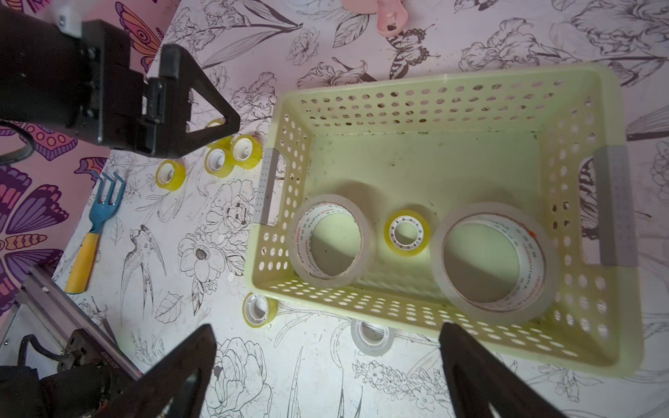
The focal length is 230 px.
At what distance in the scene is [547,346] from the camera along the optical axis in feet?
0.567

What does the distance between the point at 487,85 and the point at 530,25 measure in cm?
15.4

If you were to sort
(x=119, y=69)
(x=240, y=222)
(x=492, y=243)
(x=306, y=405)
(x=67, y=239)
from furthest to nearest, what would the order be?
(x=67, y=239) > (x=240, y=222) > (x=306, y=405) > (x=492, y=243) > (x=119, y=69)

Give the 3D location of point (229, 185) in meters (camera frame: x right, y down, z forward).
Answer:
(-0.158, -0.030, 0.379)

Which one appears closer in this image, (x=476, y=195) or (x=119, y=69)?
(x=119, y=69)

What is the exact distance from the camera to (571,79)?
19.3 centimetres

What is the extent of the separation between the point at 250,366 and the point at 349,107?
329 mm

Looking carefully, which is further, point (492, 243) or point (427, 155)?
point (427, 155)

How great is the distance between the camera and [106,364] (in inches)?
14.57

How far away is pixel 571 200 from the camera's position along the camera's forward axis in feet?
0.664

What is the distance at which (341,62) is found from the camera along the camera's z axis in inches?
14.14

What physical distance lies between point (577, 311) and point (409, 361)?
0.150 metres

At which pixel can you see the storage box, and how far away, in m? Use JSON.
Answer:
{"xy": [433, 153], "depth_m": 0.287}

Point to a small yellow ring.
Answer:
(392,239)

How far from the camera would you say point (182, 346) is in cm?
8.1

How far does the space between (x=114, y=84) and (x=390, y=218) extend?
252 mm

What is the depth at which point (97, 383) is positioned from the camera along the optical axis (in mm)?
343

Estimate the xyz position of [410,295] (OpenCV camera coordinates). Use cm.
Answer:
(9.3, 9.4, 26.3)

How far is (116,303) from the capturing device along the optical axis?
0.403m
